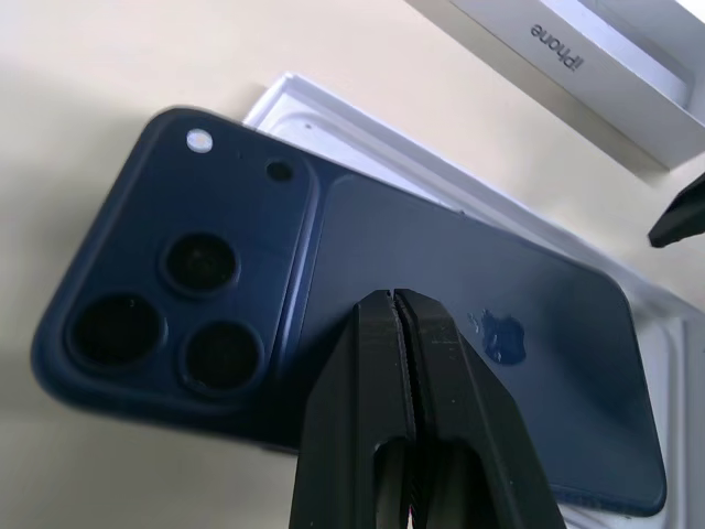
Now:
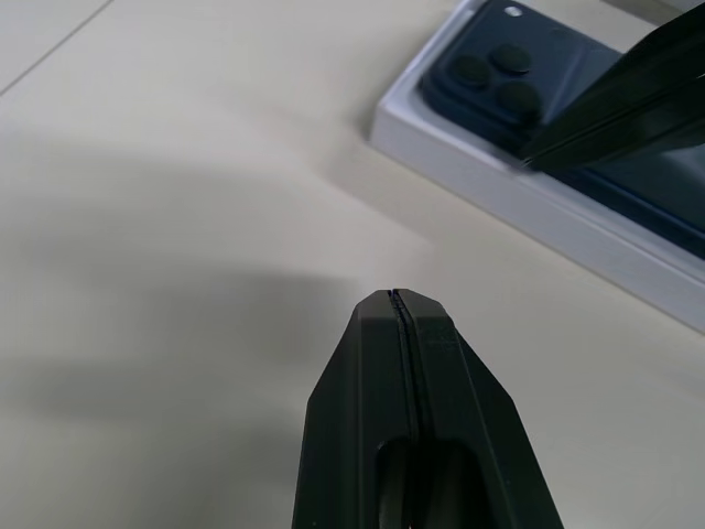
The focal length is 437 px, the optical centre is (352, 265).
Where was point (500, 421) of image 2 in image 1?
on the gripper
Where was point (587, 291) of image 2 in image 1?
hidden
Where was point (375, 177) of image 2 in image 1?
hidden
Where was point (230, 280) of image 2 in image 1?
out of view
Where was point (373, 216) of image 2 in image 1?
hidden
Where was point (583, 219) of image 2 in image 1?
hidden
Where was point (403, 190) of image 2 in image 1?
hidden
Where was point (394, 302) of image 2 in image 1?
on the gripper
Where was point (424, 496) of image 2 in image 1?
on the gripper
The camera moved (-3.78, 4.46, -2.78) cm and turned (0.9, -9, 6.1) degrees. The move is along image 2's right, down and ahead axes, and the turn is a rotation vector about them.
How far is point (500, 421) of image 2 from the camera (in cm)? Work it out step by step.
Same point in image 1: it moves with the camera, so can't triangulate
Estimated depth ≈ 6.0 cm
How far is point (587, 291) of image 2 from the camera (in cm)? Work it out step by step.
Same point in image 1: hidden, so can't triangulate
Estimated depth ≈ 14.3 cm
